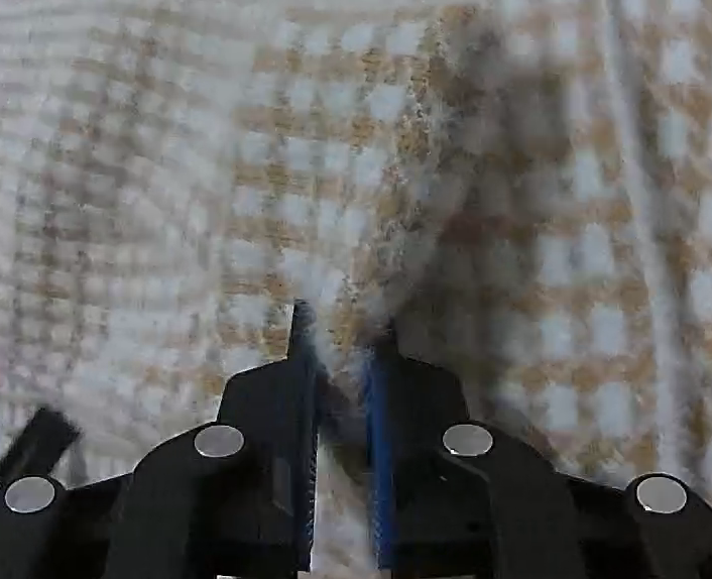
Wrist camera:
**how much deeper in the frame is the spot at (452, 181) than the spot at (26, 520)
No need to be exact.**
It's 38 mm farther away.

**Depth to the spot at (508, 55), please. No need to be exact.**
The depth is 117 mm.

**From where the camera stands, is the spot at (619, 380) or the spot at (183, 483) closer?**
The spot at (183, 483), by the look of it.

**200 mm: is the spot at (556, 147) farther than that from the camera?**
No

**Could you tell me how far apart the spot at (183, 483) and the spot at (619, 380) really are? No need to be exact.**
I get 72 mm.

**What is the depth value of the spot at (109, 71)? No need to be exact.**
About 173 mm.

